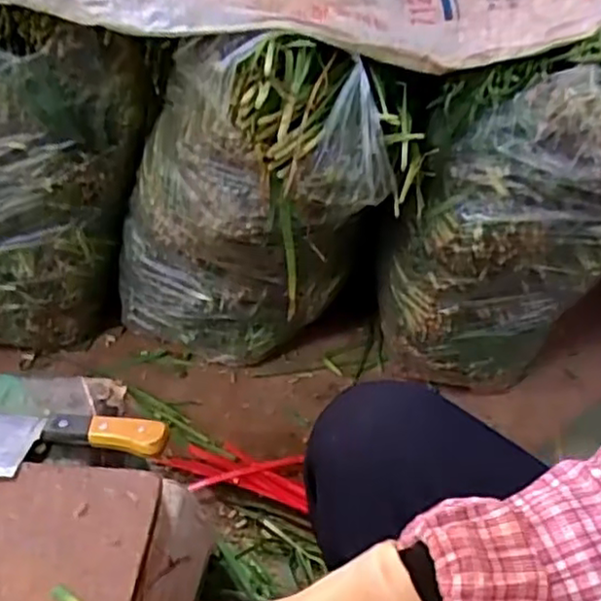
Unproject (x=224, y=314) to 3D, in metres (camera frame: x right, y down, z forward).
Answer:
(-0.109, 0.025, 1.001)

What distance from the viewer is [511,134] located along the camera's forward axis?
781 millimetres

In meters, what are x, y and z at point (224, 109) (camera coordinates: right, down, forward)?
(-0.082, -0.205, 0.789)

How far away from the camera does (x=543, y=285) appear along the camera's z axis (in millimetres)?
874

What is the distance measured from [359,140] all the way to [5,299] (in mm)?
571

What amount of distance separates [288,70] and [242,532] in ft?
1.85

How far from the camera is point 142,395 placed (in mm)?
1020

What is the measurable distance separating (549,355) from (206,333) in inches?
21.41

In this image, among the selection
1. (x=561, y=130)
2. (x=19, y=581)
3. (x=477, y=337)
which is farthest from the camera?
(x=477, y=337)

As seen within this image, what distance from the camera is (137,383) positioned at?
105.0 centimetres

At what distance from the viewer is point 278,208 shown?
0.81 meters

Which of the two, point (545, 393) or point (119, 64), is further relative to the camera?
point (545, 393)

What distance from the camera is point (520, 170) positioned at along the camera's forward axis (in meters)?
0.79

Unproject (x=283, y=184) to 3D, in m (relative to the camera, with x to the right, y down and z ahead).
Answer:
(-0.018, -0.126, 0.794)

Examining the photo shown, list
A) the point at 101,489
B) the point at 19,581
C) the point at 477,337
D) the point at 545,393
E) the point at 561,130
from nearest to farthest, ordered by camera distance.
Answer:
the point at 19,581 → the point at 101,489 → the point at 561,130 → the point at 477,337 → the point at 545,393

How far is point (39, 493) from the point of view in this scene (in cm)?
49.5

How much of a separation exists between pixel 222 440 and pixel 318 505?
498 millimetres

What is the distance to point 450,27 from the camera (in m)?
0.88

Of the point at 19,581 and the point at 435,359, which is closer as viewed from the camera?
the point at 19,581

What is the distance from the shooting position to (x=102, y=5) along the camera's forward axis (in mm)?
769

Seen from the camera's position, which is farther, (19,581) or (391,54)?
(391,54)

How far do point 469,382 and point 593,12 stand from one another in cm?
48.7

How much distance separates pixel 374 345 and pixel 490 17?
19.01 inches
